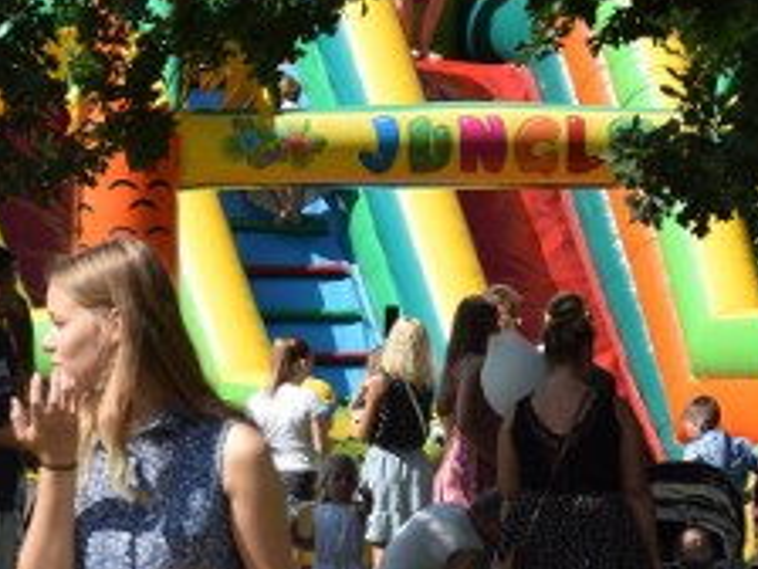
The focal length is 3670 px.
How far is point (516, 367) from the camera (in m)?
14.883
